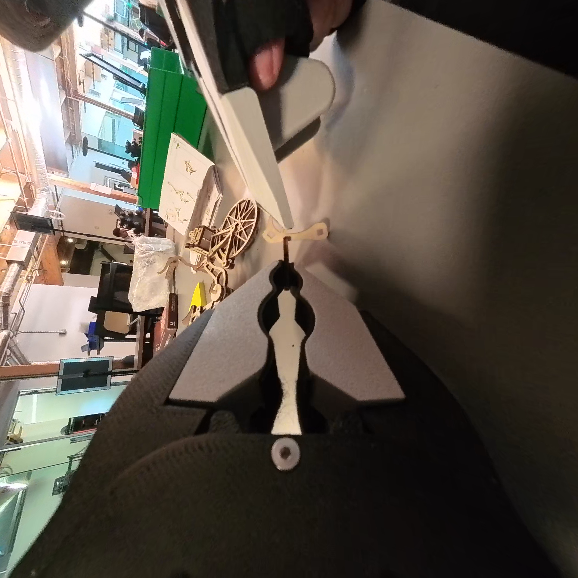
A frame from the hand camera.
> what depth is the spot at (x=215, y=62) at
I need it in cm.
~10 cm.
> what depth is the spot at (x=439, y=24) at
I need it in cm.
~10 cm.
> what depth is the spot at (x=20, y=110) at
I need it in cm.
~444 cm.
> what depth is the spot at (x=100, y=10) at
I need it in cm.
~417 cm.
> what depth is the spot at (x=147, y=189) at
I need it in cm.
~56 cm.
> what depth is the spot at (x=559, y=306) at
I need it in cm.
~6 cm.
